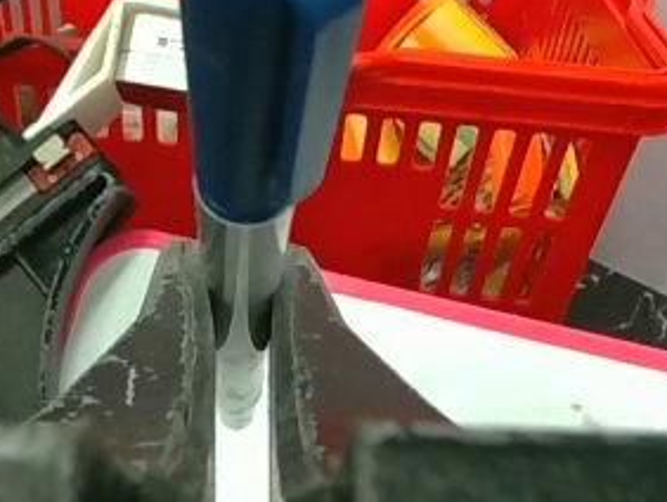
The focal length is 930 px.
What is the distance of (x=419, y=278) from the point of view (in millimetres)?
441

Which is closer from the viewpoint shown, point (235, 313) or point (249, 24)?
point (249, 24)

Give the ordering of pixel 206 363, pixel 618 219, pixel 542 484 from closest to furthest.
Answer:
pixel 542 484 < pixel 206 363 < pixel 618 219

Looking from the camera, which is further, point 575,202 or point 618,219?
point 618,219

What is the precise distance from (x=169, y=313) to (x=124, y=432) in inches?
1.39

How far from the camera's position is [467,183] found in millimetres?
405

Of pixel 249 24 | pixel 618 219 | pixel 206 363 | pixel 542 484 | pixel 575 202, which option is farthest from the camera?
pixel 618 219

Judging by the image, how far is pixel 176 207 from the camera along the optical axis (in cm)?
42.1

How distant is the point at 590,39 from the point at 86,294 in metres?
0.316

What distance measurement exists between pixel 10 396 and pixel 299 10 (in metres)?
0.231

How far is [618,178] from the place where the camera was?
404 mm

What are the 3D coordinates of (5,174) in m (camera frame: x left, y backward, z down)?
(0.093, -0.256, -0.022)

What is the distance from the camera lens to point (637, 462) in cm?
3.6

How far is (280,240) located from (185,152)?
0.304 m

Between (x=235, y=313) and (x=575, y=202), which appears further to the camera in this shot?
(x=575, y=202)

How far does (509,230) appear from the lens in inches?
16.95

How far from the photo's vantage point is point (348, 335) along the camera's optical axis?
109 millimetres

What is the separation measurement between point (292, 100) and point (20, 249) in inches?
8.30

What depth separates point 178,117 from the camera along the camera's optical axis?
1.278 ft

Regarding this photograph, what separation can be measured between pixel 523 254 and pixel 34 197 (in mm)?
241

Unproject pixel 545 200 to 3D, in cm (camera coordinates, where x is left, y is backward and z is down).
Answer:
(-9.1, -40.9, -2.3)

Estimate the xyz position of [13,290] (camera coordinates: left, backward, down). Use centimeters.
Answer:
(9.3, -26.5, 1.1)

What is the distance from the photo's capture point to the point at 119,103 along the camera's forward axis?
27.7 cm
